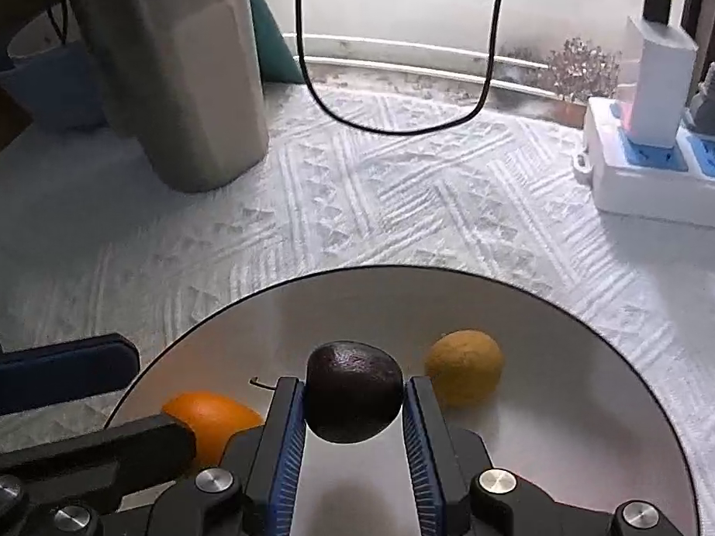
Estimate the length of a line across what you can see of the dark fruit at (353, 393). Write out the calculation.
True span ≈ 2.7 cm
Opposite edges: (348, 444), (360, 342)
Span in the image = √((360 - 348)² + (444 - 342)²) = 103 px
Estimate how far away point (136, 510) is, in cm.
7.4
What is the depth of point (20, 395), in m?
0.111
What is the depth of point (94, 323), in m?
0.199
